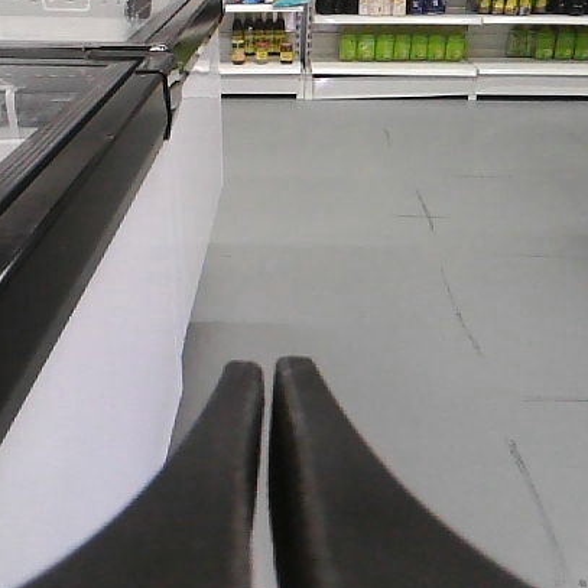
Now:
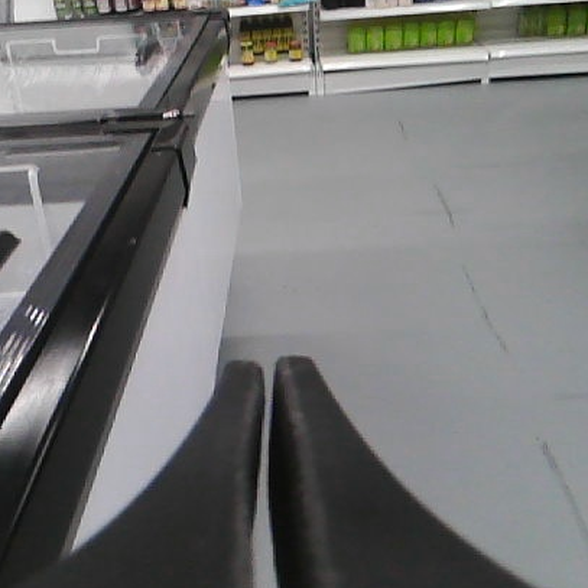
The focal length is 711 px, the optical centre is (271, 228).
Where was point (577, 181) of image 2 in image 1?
[557, 195]
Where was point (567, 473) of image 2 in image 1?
[533, 467]
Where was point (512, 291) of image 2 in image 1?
[487, 292]
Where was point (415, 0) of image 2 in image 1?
[408, 11]
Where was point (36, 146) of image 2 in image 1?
[16, 64]
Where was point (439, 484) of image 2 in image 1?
[404, 470]
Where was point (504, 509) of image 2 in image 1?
[468, 498]
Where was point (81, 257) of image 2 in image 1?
[55, 144]
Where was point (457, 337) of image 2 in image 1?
[430, 332]
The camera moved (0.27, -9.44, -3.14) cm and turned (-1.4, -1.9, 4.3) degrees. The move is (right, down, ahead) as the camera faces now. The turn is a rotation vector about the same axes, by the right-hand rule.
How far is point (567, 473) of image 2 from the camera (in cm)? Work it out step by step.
Same point in image 1: (533, 467)
Lens distortion: small
Without the rotation = (533, 467) rotated by (1.4, 1.9, -4.3) degrees = (575, 430)
Shift in y = 430 - 473 = -43 px
Pixels from centre = 430 - 228 = 202 px
Depth = (focal length · move down - pixels from centre · move ahead) / shift = (711 · (-9.44) - 202 · (-3.14)) / (-43) = (-6711.84 - (-634.28)) / (-43) = -6077.56 / (-43) = 141.3 cm
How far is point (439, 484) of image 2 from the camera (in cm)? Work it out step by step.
Same point in image 1: (404, 470)
Lens distortion: small
Without the rotation = (404, 470) rotated by (1.4, 1.9, -4.3) degrees = (445, 441)
Shift in y = 441 - 484 = -43 px
Pixels from centre = 441 - 228 = 213 px
Depth = (focal length · move down - pixels from centre · move ahead) / shift = (711 · (-9.44) - 213 · (-3.14)) / (-43) = (-6711.84 - (-668.82)) / (-43) = -6043.02 / (-43) = 140.5 cm
